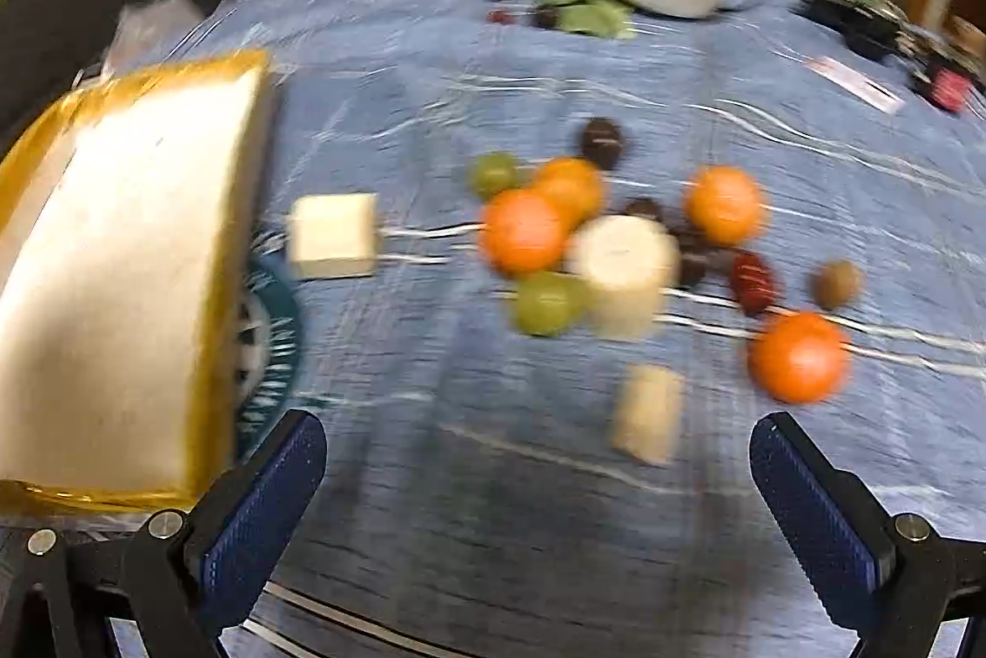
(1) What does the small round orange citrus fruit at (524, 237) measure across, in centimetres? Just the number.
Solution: 3.2
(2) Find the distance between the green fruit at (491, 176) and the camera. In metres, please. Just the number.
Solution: 0.224
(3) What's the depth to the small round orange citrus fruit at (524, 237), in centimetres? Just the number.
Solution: 18.6
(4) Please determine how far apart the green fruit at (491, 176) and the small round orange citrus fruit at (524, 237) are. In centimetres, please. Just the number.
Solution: 4.9
